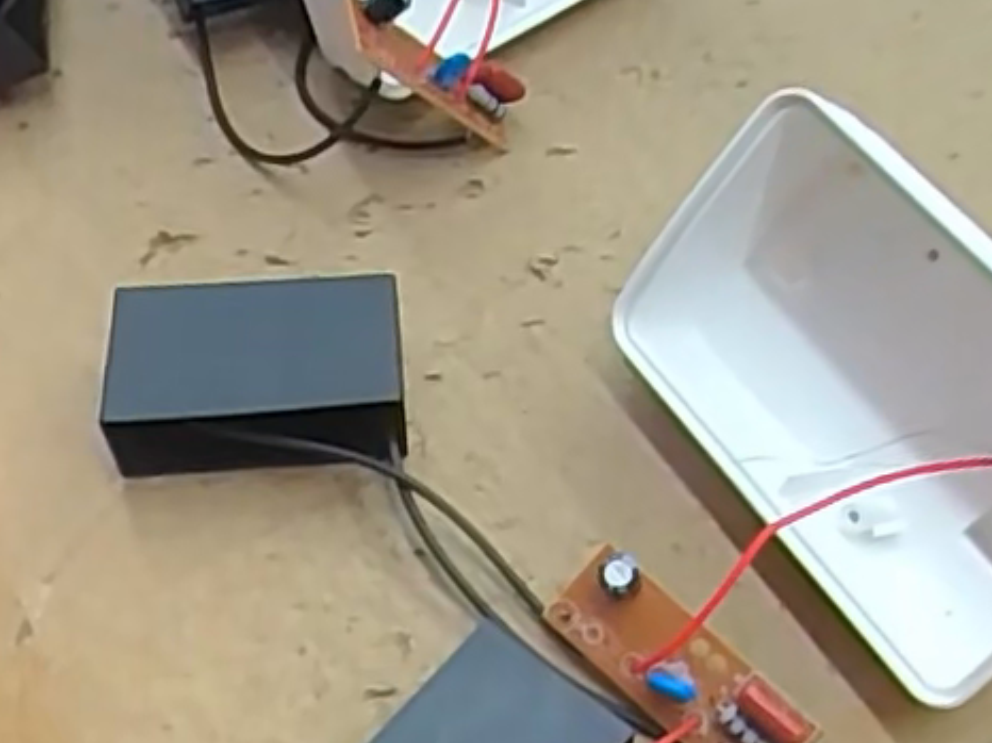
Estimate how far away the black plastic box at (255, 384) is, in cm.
21.8
